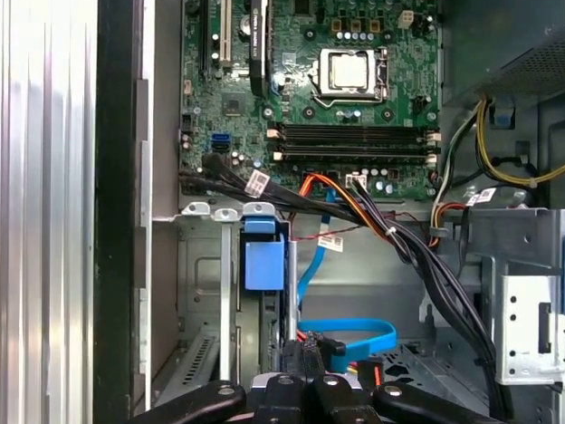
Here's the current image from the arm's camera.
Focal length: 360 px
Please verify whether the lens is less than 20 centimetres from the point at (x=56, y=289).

nope

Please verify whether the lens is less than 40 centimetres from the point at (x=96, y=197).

yep

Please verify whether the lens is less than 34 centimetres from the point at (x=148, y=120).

yep

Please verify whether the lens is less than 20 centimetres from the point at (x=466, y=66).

nope

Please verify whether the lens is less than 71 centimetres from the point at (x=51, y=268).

yep

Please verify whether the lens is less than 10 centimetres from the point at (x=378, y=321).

nope

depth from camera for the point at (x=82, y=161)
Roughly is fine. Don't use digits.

thirty-five centimetres

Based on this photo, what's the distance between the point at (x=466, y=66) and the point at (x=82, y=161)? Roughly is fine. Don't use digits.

thirty-seven centimetres

